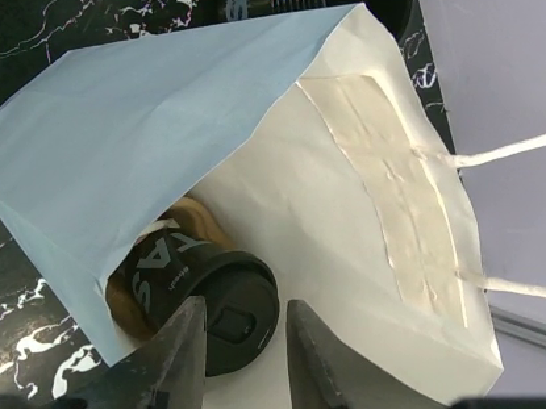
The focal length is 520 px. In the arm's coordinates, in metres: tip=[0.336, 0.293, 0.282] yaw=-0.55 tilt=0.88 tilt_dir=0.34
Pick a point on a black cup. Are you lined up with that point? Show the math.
Black cup: at (171, 266)
Spot straight below the gripper: (17, 198)
Offset right in the image ~ 0.071 m
Offset up in the image ~ -0.042 m
Image right, in the arm's axes = (cos(yaw), sin(yaw)) = (cos(-0.55), sin(-0.55)) = (0.853, -0.523)
Image up, in the arm's axes = (-sin(yaw), cos(yaw)) = (0.523, 0.853)
Move = offset right * image right + offset up * image up = 0.071 * (0.853, -0.523) + (-0.042) * (0.523, 0.853) = (0.039, -0.073) m
New position = tip + move = (0.336, 0.293) + (0.039, -0.073) = (0.375, 0.220) m
Distance to move = sqrt(0.039**2 + (-0.073)**2) = 0.083 m
Lined up (within 0.02 m)? 0.083 >= 0.02, so no
